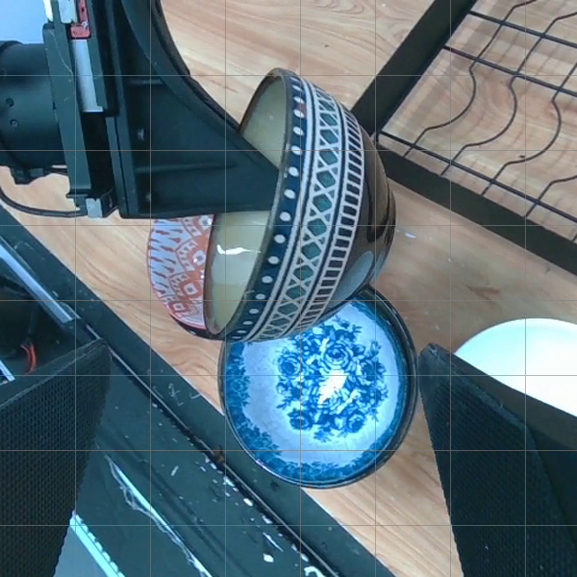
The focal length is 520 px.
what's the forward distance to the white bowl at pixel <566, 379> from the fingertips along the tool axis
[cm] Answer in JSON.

{"value_cm": 7.2}

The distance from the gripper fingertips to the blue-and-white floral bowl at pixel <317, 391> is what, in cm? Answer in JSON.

{"value_cm": 21.5}

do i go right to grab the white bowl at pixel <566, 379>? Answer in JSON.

{"value": true}

